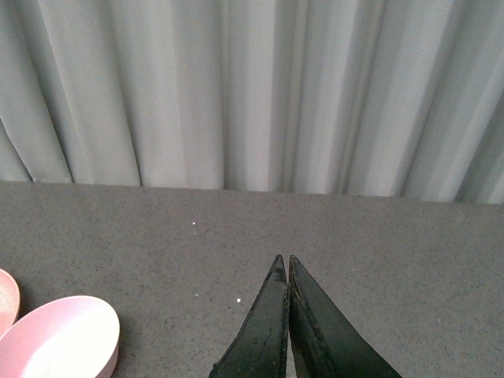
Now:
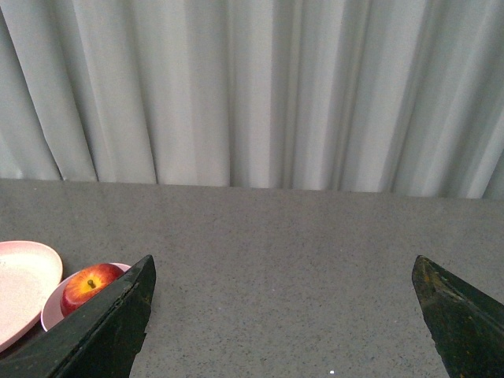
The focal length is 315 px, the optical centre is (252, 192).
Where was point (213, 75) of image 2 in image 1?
[204, 63]
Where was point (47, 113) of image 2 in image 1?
[8, 105]
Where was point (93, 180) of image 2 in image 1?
[67, 182]
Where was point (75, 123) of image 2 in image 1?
[43, 117]
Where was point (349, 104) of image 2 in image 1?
[360, 97]
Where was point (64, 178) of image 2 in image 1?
[33, 179]
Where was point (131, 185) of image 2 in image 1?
[112, 188]
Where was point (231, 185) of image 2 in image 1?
[225, 188]
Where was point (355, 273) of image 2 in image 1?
[372, 300]
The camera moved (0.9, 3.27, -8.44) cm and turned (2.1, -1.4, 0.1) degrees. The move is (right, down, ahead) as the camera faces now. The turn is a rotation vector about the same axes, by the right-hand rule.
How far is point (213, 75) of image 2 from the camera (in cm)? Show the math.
Match in image 1: (204, 63)
Lens distortion: small
With the camera's turn undone = (204, 63) rotated by (-2.1, 1.4, -0.1) degrees = (212, 77)
Disparity in y = 77 - 75 = 2 px, too small to triangulate
Depth ~ 61.8 cm
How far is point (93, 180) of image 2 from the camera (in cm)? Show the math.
Match in image 1: (67, 182)
Lens distortion: small
With the camera's turn undone = (67, 182) rotated by (-2.1, 1.4, -0.1) degrees = (77, 194)
Disparity in x = 77 - 93 = -16 px
Pixels from centre = 77 - 252 = -175 px
Depth = (focal length * move right - pixels from centre * move ahead) / disparity = (315 * 0.9 - (-175) * (-8.44)) / (-16) = (283.5 - 1477) / (-16) = -1193.5 / (-16) = 74.6 cm
